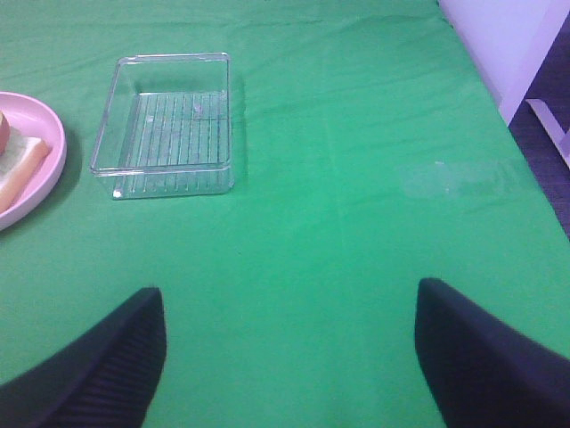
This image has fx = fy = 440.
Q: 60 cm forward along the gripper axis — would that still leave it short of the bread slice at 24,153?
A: no
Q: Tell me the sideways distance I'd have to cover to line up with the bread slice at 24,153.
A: Roughly 26.2 cm to the left for the bread slice at 24,153.
